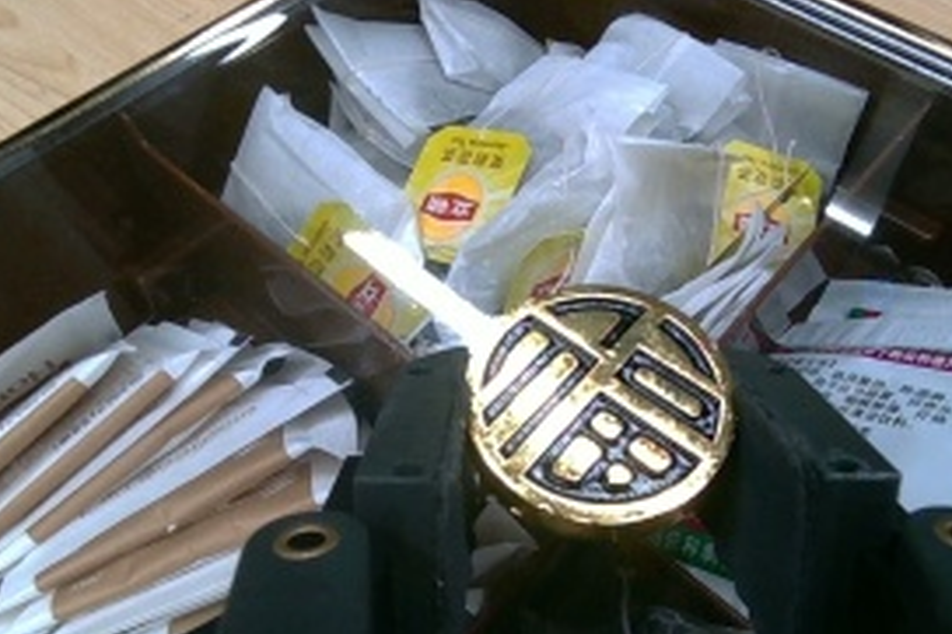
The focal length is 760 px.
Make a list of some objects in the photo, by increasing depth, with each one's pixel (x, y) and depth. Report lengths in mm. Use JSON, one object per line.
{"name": "white tea bag", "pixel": [652, 229], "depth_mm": 152}
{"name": "white tea bag", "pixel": [285, 166], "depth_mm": 162}
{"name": "white tea bag", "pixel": [554, 99], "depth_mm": 166}
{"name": "white tea bag", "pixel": [708, 92], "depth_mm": 172}
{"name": "white tea bag", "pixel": [792, 110], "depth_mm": 176}
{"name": "white tea bag", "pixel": [393, 71], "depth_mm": 177}

